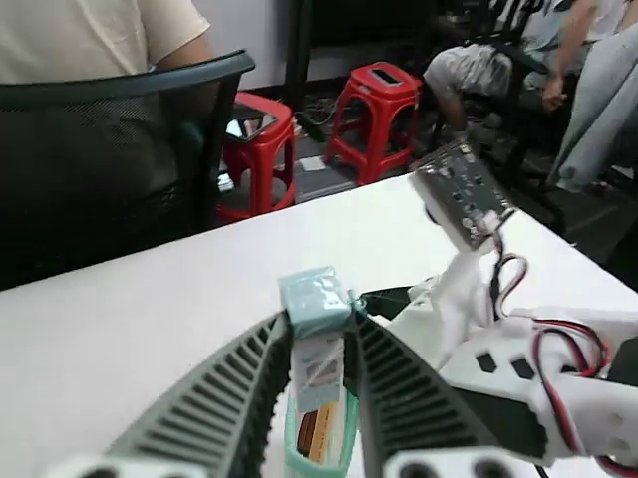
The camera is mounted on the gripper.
Query: I'd like the distance from the camera to the spot at x=50, y=181. Answer in metres. Return JSON.
Result: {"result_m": 0.616}
Query: Along the viewing direction, how far away is the spot at x=224, y=48 in metres? Return JSON.
Result: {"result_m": 2.305}
Query: Who's farther from the camera here, the spot at x=398, y=185 or the spot at x=290, y=258? Return JSON.
Result: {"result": "spot at x=398, y=185"}
Query: Estimate the real-world distance between the spot at x=235, y=370 and the spot at x=398, y=185. Answer in metres. Return JSON.
Result: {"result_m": 0.709}
Query: How much distance separates the camera from the spot at x=221, y=46 in metres? Return JSON.
Result: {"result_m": 2.292}
Query: Compute the norm of the vector from the spot at x=221, y=46 to the spot at x=50, y=181. Answer in metres. Return JSON.
Result: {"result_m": 1.910}
